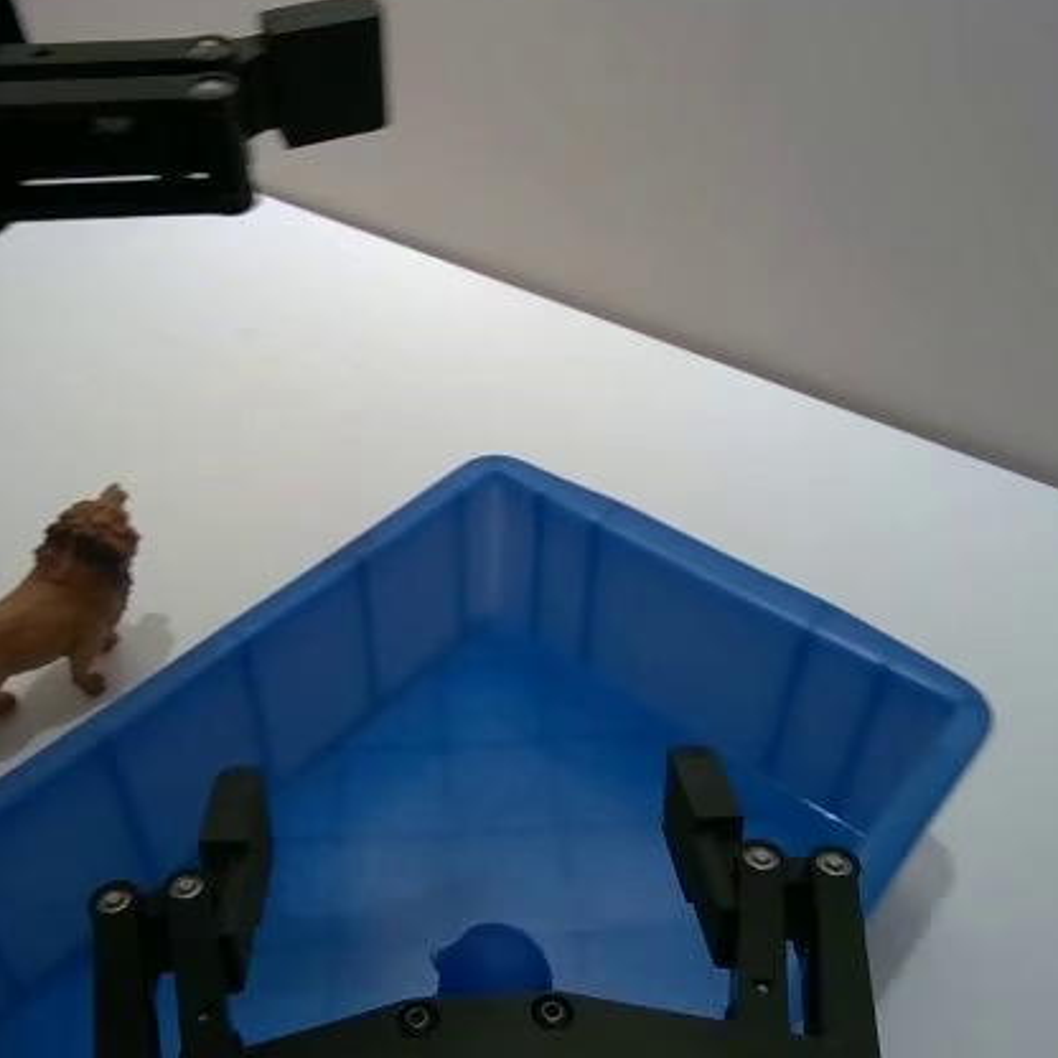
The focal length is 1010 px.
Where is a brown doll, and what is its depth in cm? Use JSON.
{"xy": [24, 647], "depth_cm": 32.7}
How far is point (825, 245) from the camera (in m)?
0.470
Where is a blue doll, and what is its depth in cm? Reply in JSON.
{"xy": [494, 960], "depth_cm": 28.3}
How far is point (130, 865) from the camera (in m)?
0.282
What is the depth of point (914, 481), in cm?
44.2
